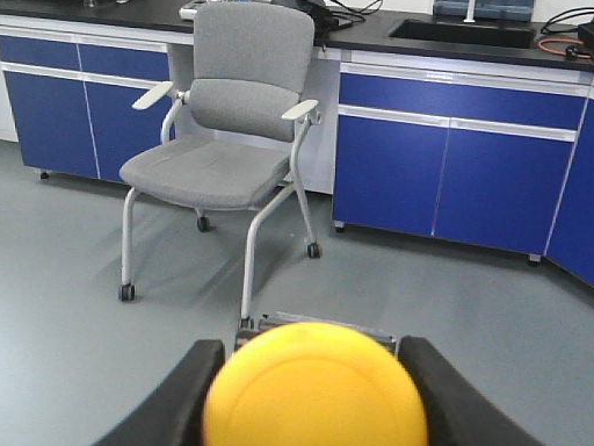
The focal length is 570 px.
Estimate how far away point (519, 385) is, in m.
1.62
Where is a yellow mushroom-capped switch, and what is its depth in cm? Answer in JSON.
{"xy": [314, 422], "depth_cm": 9.3}
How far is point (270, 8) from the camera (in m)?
1.82
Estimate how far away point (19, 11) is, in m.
2.29
